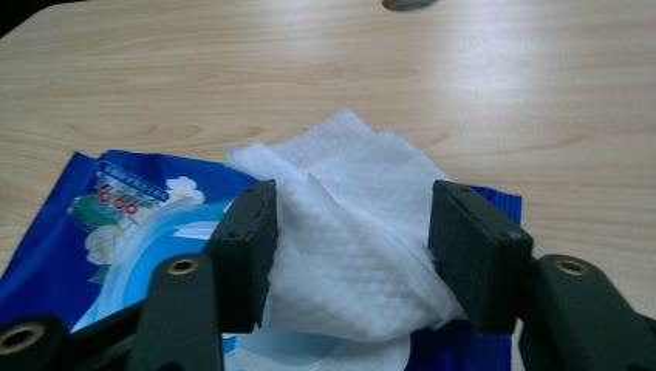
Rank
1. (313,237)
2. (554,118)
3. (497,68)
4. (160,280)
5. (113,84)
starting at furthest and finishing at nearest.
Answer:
(113,84), (497,68), (554,118), (313,237), (160,280)

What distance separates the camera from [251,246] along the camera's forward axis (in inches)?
2.77

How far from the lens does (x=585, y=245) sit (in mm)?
139

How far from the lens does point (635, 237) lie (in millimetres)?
137

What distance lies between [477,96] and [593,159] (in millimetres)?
70

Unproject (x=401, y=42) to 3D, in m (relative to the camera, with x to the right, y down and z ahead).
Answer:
(0.056, -0.108, 0.253)

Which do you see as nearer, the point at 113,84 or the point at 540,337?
the point at 540,337

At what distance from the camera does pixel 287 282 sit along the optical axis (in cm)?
8.9

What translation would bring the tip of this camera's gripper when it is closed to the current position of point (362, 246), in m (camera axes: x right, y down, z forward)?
(0.001, 0.011, -0.017)

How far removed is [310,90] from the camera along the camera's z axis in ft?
0.796

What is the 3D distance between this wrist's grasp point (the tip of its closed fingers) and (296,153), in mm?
89

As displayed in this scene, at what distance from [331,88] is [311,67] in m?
0.035

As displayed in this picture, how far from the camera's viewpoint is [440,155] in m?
0.183

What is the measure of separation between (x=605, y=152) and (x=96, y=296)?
24.9 cm

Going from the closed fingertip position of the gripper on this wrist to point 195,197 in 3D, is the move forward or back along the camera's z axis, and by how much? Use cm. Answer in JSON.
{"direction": "forward", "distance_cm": 5.9}

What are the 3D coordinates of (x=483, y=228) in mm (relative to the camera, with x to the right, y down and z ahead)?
(34, 9, 74)

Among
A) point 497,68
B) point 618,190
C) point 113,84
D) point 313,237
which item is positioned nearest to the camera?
point 313,237

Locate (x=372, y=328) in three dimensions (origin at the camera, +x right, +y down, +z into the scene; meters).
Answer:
(0.012, 0.037, 0.087)

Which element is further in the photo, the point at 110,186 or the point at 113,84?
the point at 113,84

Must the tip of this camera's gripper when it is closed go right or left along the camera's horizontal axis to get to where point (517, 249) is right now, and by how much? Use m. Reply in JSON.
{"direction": "right", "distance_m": 0.030}

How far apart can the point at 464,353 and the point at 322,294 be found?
0.153 feet

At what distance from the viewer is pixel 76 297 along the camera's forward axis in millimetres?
145

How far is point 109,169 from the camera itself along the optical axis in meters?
0.162

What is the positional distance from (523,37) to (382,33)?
0.327 ft

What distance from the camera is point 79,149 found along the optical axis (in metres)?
0.261

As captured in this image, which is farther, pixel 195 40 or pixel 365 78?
pixel 195 40

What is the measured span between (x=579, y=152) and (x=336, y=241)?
144 mm
